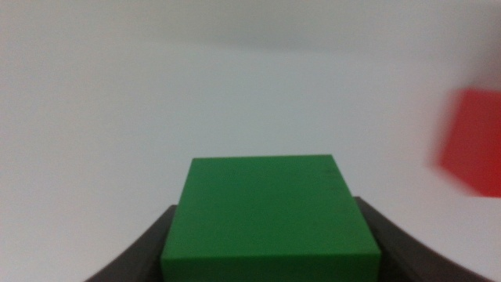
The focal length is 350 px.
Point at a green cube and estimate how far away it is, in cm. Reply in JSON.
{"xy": [270, 207], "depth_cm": 9.5}
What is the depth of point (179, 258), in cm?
8.1
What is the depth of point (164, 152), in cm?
22.7
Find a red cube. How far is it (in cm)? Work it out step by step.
Location: (472, 141)
Endpoints: (468, 88), (468, 187)
Size in pixels = 187 - 88 = 99 px
Actual size ≈ 5.8 cm
Depth = focal length · actual size / size in pixels = 350 · 5.8 / 99 = 20.5 cm
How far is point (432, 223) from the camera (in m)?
0.238
